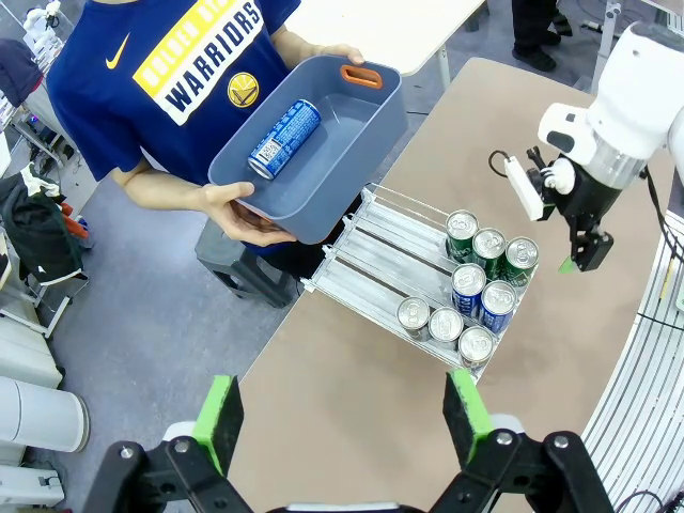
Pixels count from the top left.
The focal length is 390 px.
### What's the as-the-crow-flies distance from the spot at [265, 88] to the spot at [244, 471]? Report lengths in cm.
It's about 73.7 cm.

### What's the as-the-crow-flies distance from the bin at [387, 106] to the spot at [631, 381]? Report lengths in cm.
It's about 72.6 cm.

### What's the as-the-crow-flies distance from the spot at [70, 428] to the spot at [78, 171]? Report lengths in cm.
It's about 242.7 cm.

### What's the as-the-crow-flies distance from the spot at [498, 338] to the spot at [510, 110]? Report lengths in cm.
It's about 52.9 cm.

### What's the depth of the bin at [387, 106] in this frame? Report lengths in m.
0.497 m, roughly.

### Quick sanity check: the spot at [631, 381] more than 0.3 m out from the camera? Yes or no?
yes

